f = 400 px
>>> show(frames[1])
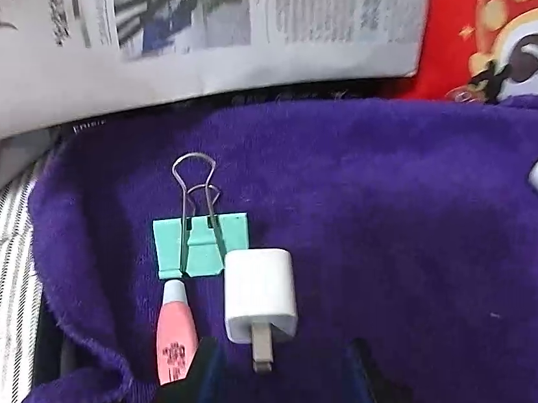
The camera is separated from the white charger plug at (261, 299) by 144 millimetres.
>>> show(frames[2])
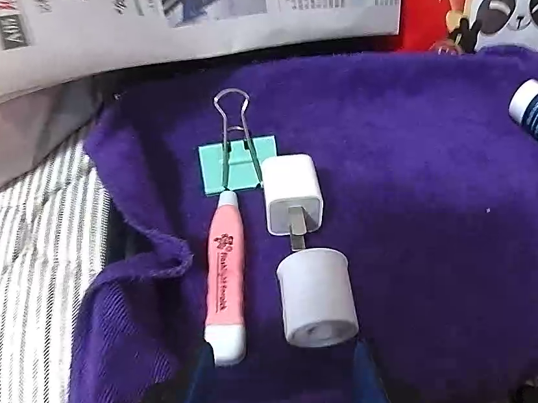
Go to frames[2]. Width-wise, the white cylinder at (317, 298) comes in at 27 millimetres.
